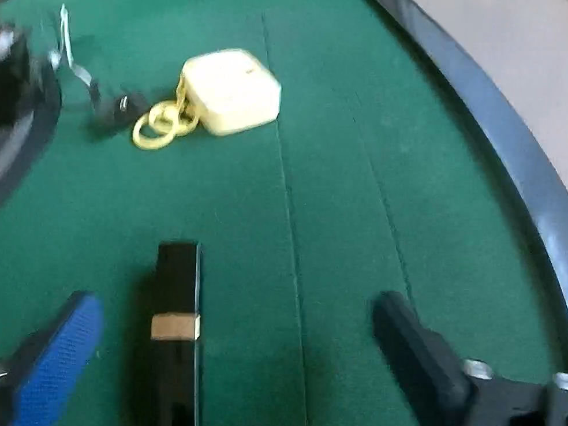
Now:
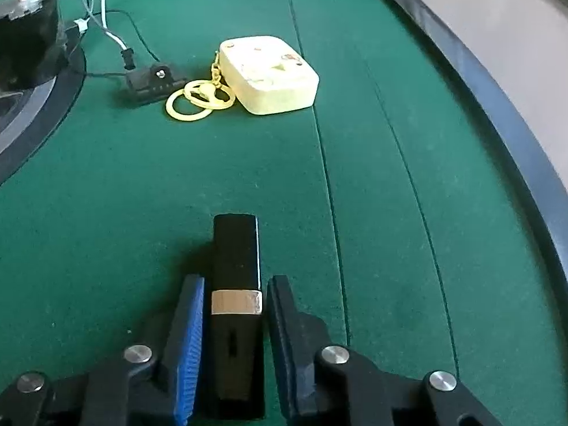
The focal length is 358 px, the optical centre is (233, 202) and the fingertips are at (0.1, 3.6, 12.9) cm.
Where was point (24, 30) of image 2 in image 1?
out of view
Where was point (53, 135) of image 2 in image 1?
[33, 170]
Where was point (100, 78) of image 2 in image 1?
[75, 109]
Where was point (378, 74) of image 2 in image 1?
[350, 78]
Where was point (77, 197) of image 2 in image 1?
[53, 230]
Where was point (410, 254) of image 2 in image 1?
[375, 266]
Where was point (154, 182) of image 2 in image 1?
[121, 211]
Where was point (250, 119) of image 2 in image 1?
[214, 139]
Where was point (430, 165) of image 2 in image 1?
[403, 169]
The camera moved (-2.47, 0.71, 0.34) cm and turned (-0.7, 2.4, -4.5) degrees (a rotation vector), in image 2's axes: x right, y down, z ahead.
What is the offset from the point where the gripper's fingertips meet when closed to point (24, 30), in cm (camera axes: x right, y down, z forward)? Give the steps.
In image 1: out of view, so can't triangulate
Depth by eye ≈ 16.9 cm
Right of the camera ≈ -12.5 cm
Down from the camera ≈ -10.3 cm
Offset = (right, down, depth) − fingertips = (-12.5, -10.3, 16.9) − (0.1, 3.6, 12.9) = (-12.6, -13.9, 4.0) cm
Between the fingers? no
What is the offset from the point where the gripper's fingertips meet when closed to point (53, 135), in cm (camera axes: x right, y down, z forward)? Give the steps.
In image 1: (33, 170)
Lens distortion: too large to triangulate
Depth by eye ≈ 17.3 cm
Right of the camera ≈ -9.7 cm
Down from the camera ≈ -3.6 cm
Offset = (right, down, depth) − fingertips = (-9.7, -3.6, 17.3) − (0.1, 3.6, 12.9) = (-9.8, -7.2, 4.4) cm
Between the fingers? no
